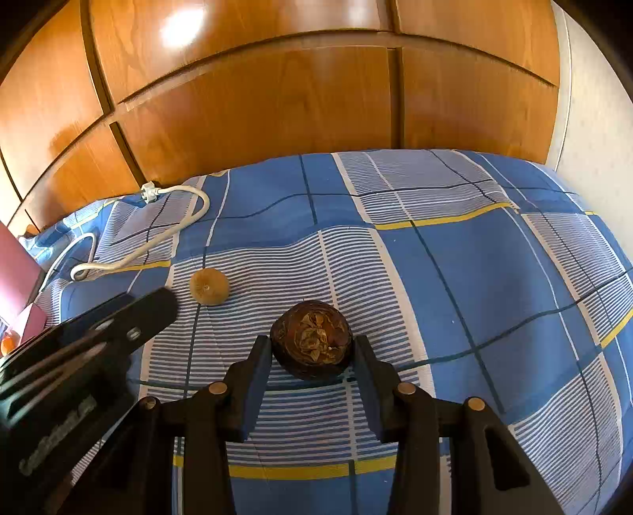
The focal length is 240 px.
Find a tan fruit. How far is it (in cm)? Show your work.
Pixel: (210, 285)
Opposite edges: (209, 267), (209, 306)
Apparent span = 306 − 267 = 39 px
Actual span ≈ 2.5 cm
Depth = focal length × actual span / apparent span = 240 × 2.5 / 39 = 15.4 cm
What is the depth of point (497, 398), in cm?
8.6
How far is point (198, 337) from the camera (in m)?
0.141
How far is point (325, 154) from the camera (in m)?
0.263
